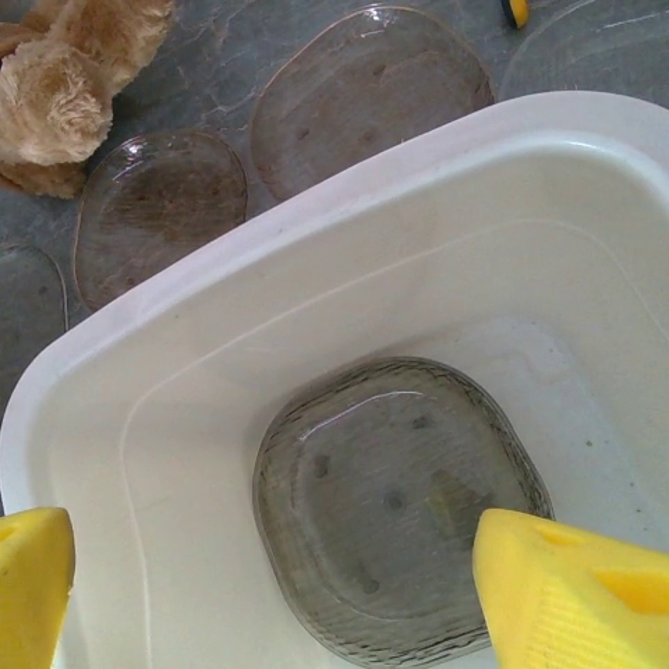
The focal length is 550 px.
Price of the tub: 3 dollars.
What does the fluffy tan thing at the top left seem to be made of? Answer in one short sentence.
It seems to be made of soft plush fabric.

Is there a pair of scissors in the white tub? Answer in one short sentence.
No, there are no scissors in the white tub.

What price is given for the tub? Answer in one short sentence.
The tub's price is 3 dollars.

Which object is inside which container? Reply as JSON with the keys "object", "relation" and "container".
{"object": "see-through grey plate", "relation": "in", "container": "white tub"}

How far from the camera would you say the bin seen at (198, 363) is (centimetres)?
approximately 22.2 centimetres

